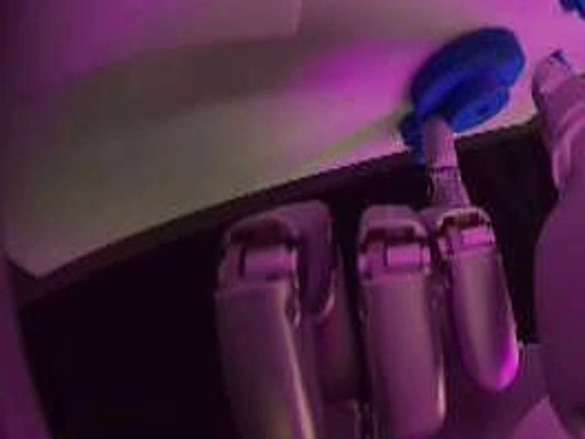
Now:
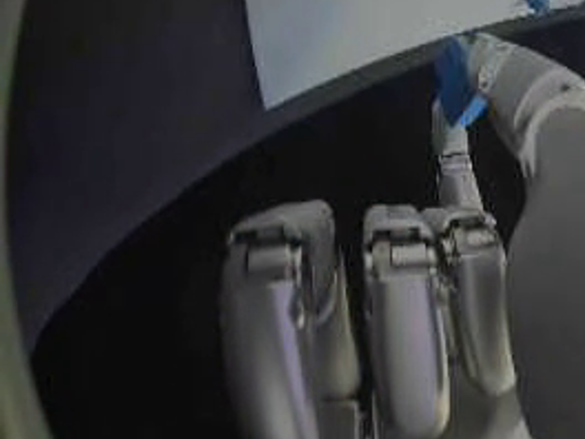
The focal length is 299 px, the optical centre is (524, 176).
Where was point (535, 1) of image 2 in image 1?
[409, 141]
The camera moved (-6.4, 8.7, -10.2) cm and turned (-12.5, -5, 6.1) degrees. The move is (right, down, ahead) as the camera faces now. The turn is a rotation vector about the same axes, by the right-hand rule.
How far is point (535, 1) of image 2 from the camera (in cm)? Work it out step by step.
In image 1: (409, 141)
Lens distortion: too large to triangulate
Depth by eye ≈ 26.2 cm
